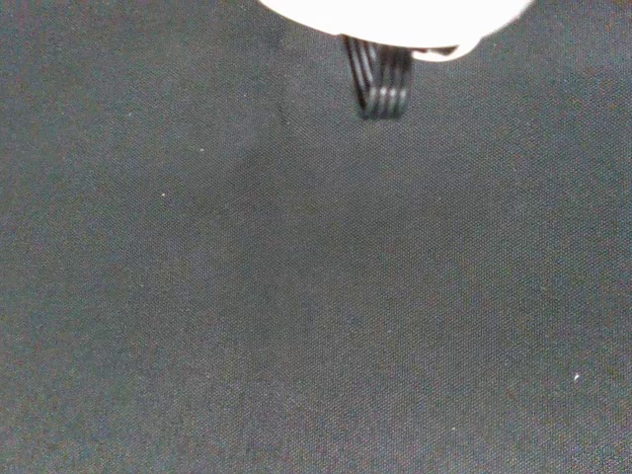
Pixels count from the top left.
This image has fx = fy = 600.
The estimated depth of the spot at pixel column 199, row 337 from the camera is 0.20 meters.
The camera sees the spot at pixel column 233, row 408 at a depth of 0.19 meters.
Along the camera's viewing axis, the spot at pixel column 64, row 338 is 0.20 meters out.
